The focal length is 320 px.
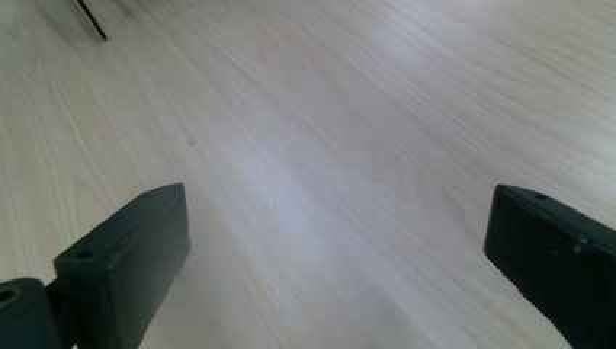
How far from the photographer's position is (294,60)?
268mm

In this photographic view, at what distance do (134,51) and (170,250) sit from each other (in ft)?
0.899

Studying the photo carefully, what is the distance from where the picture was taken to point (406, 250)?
0.181 m

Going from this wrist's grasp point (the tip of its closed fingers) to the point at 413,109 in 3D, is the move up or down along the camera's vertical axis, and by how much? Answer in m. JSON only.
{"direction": "up", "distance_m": 0.054}

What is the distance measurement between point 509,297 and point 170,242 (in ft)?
0.561

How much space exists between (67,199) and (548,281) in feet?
0.856

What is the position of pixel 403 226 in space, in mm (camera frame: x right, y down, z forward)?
(57, 31, 189)

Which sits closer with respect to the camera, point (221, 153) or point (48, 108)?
point (221, 153)

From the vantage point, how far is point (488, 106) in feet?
0.754

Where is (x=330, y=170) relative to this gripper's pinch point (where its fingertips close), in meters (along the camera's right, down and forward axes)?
(0.007, -0.009, 0.099)

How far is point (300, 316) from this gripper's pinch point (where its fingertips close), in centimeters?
8.9

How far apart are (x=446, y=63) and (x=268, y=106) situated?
149 mm

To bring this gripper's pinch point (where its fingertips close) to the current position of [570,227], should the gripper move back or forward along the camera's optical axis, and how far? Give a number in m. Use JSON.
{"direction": "back", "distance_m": 0.042}

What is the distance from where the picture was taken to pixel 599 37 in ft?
0.844

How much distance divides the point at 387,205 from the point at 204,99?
16.4cm

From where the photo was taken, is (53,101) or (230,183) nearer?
(230,183)

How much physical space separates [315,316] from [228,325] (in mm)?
47

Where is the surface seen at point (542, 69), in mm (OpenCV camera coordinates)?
(183, -82, 244)

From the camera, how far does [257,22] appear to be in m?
0.299

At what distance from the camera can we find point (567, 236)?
69 mm

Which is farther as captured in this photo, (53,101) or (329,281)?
(53,101)

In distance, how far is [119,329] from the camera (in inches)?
2.51

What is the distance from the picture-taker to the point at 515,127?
0.219 metres

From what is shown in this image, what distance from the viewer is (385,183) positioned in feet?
0.669

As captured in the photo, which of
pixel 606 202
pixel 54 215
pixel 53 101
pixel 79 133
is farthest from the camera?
pixel 53 101

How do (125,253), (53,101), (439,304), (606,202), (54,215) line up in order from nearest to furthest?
(125,253) → (439,304) → (606,202) → (54,215) → (53,101)

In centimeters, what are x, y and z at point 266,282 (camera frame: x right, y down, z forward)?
(-2.3, 6.1, 17.7)
